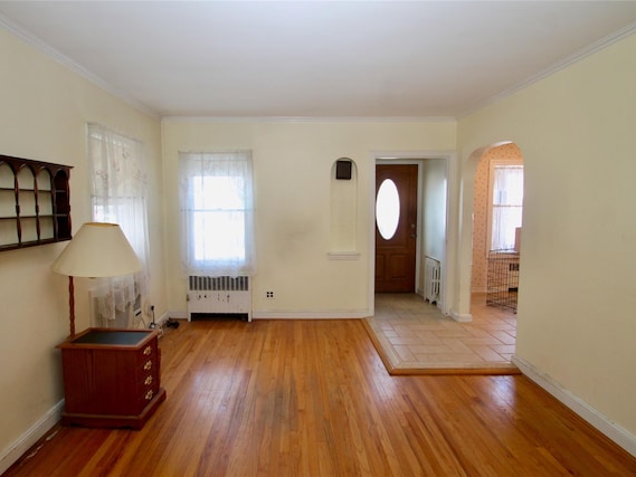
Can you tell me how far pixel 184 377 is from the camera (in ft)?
9.62

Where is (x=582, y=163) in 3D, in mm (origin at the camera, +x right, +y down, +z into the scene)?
(1822, -517, 2476)

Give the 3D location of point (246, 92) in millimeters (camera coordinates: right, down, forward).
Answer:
(-671, -1361, 3194)

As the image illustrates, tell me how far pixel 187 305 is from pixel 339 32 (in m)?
3.57

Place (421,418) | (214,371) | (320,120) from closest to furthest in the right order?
(421,418), (214,371), (320,120)

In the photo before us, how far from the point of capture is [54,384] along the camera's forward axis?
7.48 feet

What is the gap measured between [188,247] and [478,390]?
132 inches

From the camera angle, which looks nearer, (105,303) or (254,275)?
(105,303)

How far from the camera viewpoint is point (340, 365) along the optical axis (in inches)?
126

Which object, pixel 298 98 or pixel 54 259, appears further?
pixel 298 98

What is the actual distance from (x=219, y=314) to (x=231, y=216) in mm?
1327

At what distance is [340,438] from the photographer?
2210 millimetres

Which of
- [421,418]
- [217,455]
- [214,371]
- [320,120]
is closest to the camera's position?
[217,455]

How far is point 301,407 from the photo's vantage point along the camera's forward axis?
2.53 meters

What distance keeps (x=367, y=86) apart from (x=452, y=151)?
1.80 m

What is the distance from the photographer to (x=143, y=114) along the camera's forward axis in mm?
3643

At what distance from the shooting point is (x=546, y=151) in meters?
2.80

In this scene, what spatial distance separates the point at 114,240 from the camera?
217cm

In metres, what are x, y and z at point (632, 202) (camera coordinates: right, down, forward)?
(1.86, -0.21, 2.15)

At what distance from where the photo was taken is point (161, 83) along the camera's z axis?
9.64 feet

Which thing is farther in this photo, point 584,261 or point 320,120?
point 320,120

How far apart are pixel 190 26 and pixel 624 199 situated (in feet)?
9.21

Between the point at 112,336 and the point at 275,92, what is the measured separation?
2.45m
